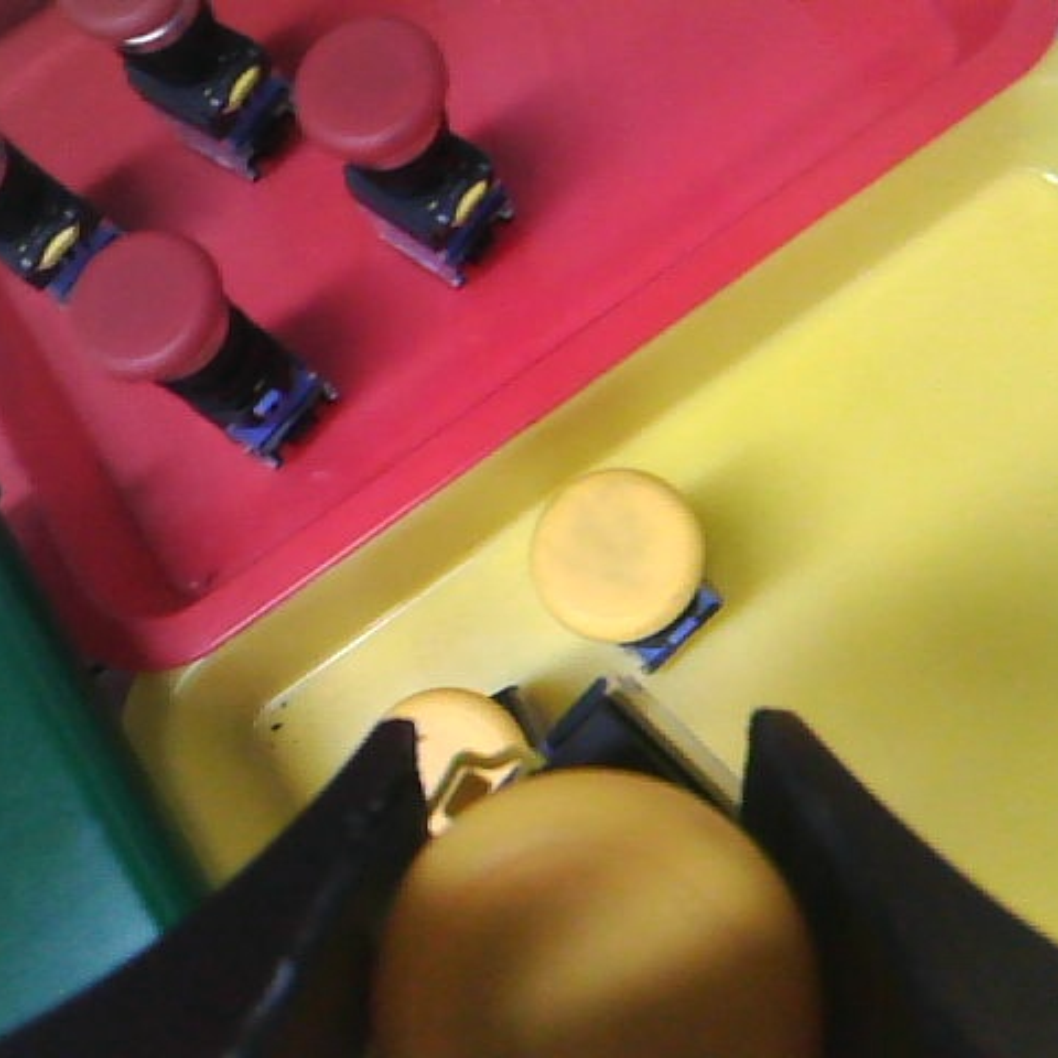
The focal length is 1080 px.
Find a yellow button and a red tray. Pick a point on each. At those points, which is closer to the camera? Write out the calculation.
Yellow button: pixel (600, 929), depth ≈ 8.7 cm
Red tray: pixel (721, 133), depth ≈ 33.3 cm
Comparison: 8.7 < 33.3
Answer: yellow button
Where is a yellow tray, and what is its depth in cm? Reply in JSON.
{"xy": [986, 488], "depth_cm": 29.7}
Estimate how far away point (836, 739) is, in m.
0.288
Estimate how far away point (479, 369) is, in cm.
32.5
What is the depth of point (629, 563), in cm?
23.6
